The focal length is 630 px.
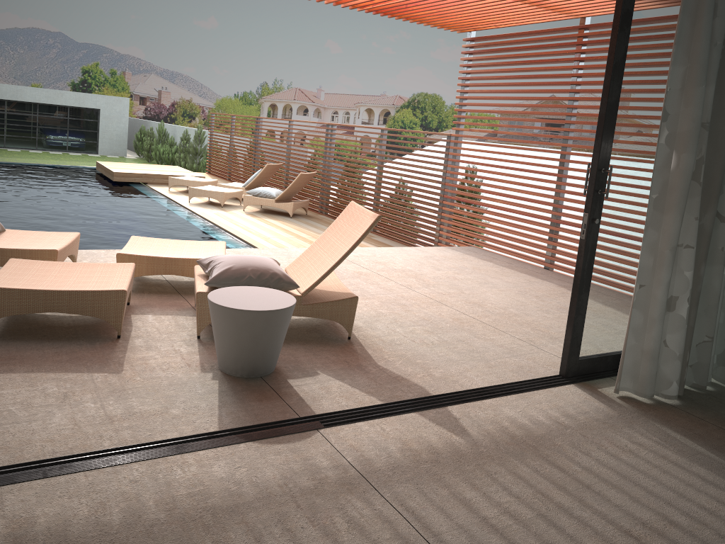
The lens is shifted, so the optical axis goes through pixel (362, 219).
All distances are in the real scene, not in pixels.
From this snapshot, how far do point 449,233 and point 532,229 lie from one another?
1549 millimetres

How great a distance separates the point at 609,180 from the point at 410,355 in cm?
156

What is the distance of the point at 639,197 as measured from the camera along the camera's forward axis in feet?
12.5

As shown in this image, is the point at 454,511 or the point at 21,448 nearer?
the point at 454,511

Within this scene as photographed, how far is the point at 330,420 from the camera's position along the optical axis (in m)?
2.87

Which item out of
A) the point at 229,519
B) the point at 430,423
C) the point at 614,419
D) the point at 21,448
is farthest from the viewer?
the point at 614,419

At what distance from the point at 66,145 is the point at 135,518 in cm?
2993

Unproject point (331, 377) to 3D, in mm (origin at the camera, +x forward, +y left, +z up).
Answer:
(3422, 168, -862)

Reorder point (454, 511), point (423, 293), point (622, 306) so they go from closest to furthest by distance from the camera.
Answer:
1. point (454, 511)
2. point (622, 306)
3. point (423, 293)

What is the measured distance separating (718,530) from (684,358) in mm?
1413

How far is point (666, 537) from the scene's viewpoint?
224 cm

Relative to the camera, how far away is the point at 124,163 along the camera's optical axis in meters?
15.6

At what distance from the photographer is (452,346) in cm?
414

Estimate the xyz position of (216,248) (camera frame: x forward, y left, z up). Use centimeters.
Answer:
(510, 119, -24)

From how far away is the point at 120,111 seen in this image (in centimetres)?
2952

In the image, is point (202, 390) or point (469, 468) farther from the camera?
point (202, 390)

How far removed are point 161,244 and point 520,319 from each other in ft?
9.68

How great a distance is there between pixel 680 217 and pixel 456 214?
6.20 meters

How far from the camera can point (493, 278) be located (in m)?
6.38

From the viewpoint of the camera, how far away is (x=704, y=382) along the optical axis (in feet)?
12.2

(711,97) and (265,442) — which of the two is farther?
(711,97)

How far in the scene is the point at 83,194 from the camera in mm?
11440

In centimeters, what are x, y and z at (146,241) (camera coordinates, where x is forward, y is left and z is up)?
(509, 175, -18)
